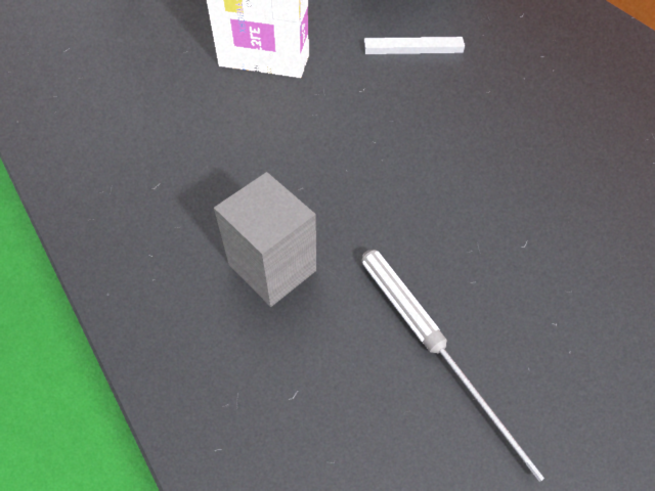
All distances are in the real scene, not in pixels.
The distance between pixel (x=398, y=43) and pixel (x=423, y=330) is 26 centimeters.
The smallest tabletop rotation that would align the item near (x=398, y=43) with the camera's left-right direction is 2 degrees.
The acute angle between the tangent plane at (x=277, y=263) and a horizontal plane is 90 degrees.
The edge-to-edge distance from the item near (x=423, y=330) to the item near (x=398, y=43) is 20 centimeters.
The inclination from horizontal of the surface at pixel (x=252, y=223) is 0 degrees.
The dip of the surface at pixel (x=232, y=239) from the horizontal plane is 90 degrees.
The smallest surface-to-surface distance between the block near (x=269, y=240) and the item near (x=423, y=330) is 3 centimeters.
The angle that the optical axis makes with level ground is 57 degrees.
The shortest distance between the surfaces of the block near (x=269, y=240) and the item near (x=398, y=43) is 19 centimeters.
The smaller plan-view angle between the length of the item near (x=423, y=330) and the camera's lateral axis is 58 degrees.
